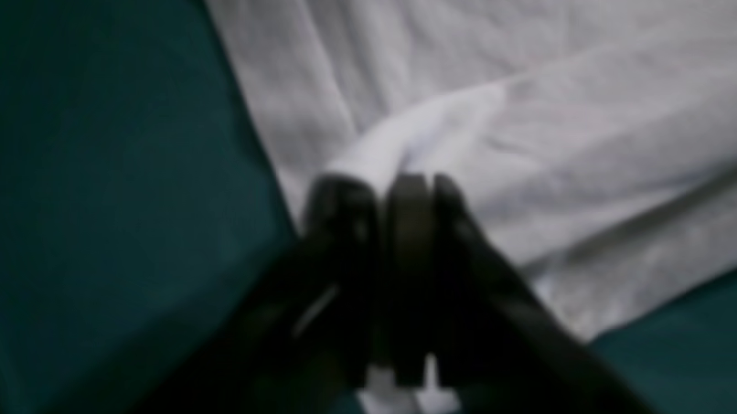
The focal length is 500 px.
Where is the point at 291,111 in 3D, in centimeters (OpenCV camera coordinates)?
(-2.3, -2.9, 15.9)

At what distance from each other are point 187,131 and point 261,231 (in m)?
0.037

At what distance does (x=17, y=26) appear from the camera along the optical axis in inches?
6.14

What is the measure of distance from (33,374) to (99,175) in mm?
64

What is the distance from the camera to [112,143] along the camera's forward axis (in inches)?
6.16

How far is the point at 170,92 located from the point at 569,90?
0.121 m

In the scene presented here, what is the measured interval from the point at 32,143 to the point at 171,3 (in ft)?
0.192

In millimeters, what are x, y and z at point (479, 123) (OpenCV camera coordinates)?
(33, -24, 148)

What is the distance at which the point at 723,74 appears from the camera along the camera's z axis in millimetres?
149

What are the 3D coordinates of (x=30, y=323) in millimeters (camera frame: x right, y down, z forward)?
(-102, 36, 154)

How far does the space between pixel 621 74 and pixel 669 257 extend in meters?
0.063

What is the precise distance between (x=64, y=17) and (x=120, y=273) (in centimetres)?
7.7

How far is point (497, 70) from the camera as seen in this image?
162mm

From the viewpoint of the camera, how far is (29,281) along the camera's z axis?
15.4 cm

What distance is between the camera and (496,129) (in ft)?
0.483

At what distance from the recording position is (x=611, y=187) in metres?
0.147

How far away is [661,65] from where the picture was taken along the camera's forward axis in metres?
0.152

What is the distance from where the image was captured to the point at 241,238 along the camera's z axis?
0.518ft
